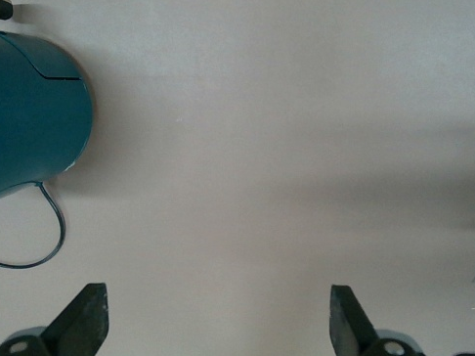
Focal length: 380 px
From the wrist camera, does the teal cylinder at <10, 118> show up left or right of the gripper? The teal cylinder at <10, 118>? left.
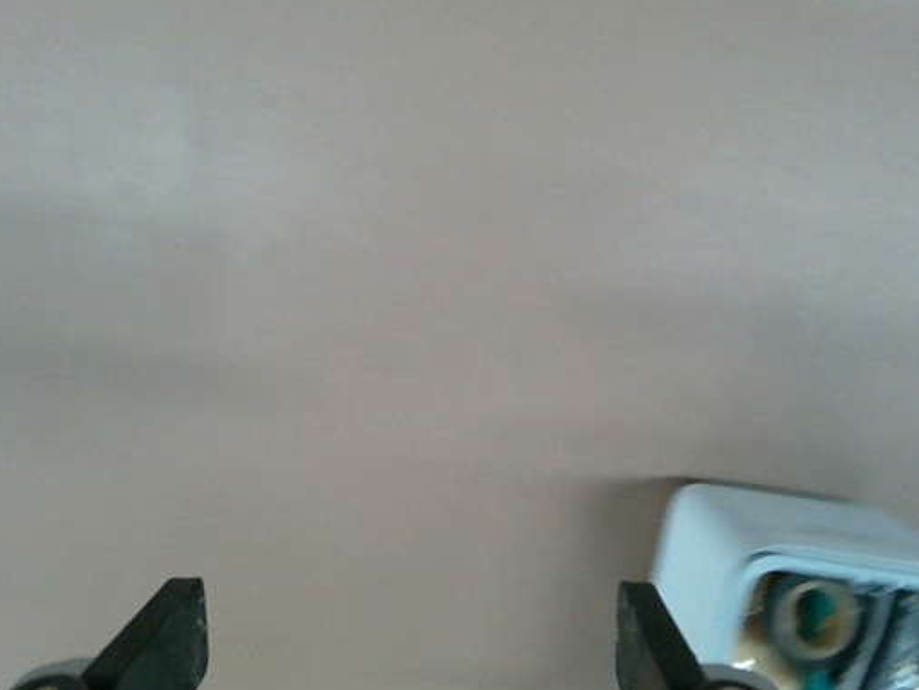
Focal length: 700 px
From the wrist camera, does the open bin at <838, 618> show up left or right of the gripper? The open bin at <838, 618>? right.
